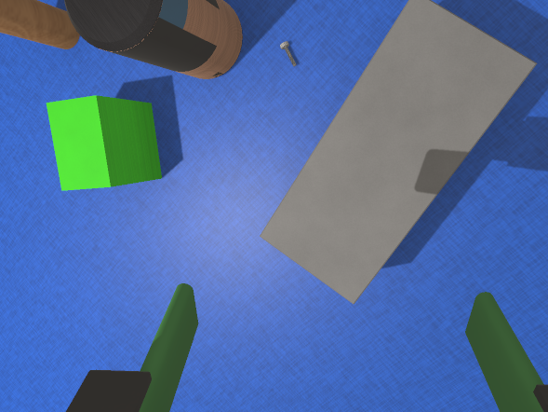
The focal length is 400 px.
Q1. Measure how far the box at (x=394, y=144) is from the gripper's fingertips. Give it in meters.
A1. 0.139

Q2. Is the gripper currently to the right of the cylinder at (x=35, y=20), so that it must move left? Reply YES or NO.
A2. YES

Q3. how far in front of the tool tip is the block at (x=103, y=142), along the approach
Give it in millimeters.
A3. 177

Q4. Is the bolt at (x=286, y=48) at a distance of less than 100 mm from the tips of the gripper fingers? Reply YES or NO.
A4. NO

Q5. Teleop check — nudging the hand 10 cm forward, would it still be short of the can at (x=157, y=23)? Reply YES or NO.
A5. YES

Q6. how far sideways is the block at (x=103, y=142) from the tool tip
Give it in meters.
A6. left 0.165

